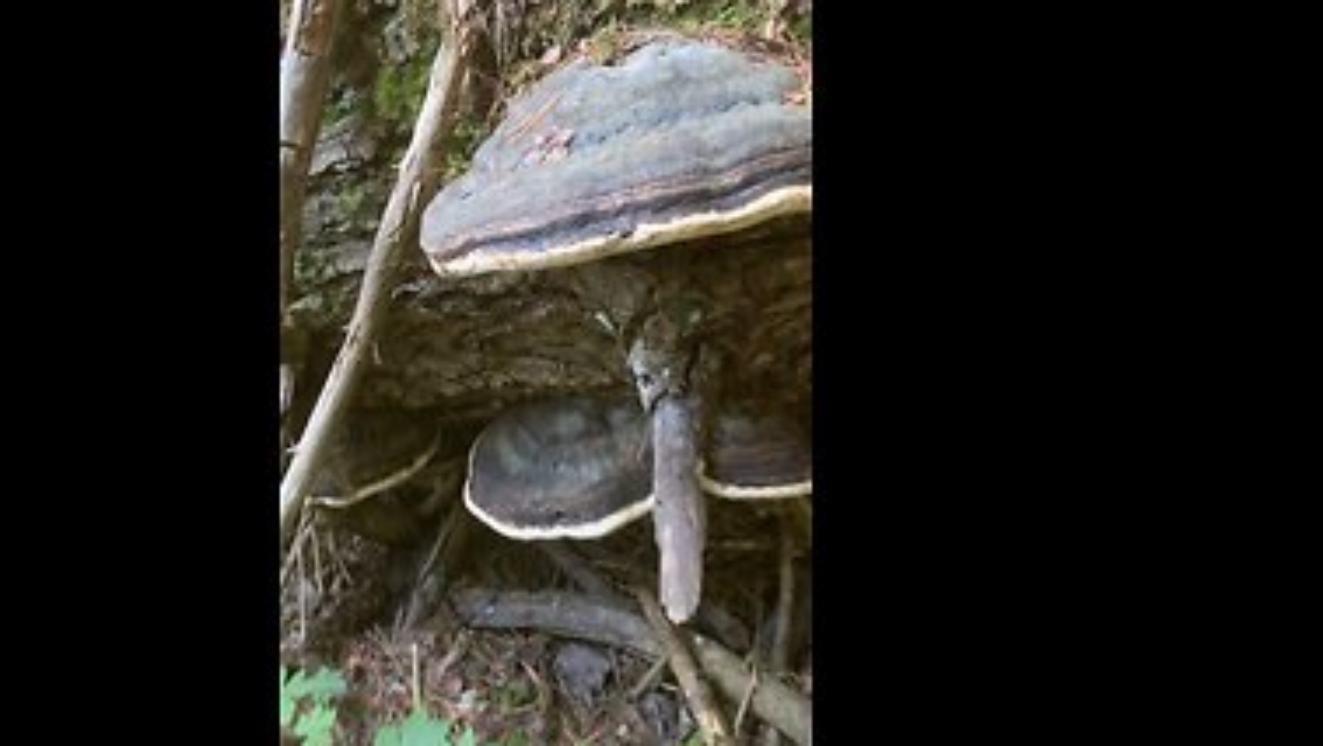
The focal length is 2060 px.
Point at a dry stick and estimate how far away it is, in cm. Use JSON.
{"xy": [372, 288], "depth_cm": 164.4}
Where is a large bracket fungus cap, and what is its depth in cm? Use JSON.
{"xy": [628, 162], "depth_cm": 135.7}
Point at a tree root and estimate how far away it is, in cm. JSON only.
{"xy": [642, 642], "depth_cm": 156.6}
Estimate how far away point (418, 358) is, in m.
1.709
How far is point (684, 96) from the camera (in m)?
1.398
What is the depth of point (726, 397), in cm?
146.9
